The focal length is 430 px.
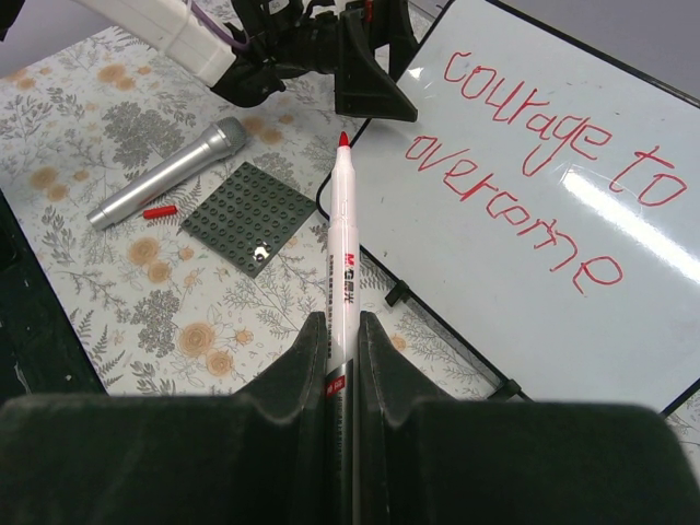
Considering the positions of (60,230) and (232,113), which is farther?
(232,113)

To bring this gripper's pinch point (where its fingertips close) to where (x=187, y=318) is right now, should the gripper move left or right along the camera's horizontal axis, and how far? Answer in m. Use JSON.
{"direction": "left", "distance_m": 0.190}

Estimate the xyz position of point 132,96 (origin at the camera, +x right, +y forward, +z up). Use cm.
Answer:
(-34.7, 67.8, 27.2)

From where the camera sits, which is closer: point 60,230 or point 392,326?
point 392,326

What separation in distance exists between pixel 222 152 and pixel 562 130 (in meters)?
0.419

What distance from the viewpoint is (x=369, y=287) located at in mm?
512

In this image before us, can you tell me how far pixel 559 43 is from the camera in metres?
0.417

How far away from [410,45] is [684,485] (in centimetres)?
53.8

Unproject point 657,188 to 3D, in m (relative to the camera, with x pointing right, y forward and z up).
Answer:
(0.272, 0.376, 0.069)

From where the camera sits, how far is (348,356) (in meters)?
0.116

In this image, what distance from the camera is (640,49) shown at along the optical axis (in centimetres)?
52.3

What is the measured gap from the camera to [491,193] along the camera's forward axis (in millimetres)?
442

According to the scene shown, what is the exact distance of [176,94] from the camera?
675 millimetres

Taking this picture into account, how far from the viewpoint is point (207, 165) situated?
0.604 m

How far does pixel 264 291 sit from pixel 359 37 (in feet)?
0.963

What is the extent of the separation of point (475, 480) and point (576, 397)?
0.435m

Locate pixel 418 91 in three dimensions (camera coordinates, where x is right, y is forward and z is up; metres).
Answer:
(0.077, 0.484, 0.199)

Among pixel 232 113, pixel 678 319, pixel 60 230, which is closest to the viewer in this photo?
pixel 678 319

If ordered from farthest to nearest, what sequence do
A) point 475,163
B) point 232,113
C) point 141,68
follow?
point 141,68
point 232,113
point 475,163

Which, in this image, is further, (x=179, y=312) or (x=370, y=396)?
(x=179, y=312)

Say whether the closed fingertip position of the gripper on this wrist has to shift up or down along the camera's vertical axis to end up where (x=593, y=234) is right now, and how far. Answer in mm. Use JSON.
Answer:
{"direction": "up", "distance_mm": 50}

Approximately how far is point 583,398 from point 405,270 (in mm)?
213

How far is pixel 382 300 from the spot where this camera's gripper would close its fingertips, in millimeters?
358

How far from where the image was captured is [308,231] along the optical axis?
0.550 metres

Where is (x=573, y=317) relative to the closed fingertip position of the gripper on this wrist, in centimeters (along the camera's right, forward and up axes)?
(21.1, 25.3, -2.8)

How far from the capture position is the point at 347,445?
10.4cm

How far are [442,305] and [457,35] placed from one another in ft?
0.965
